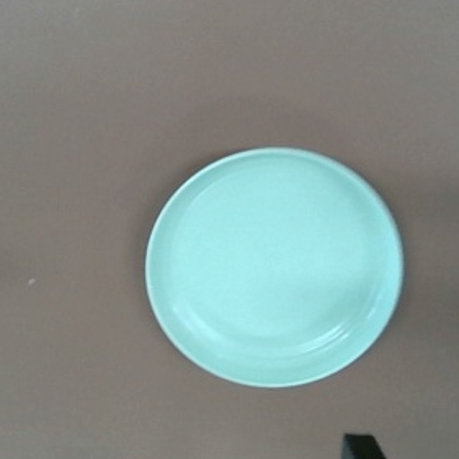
(1) need width of the pale mint-green round plate
Give it in m. Roughly is fine. Reply in plain English.
Solution: Roughly 0.20 m.
(2) Depth of the pale mint-green round plate from the viewer, in m? Roughly is fine. Reply in plain English.
Solution: 0.51 m from the camera.
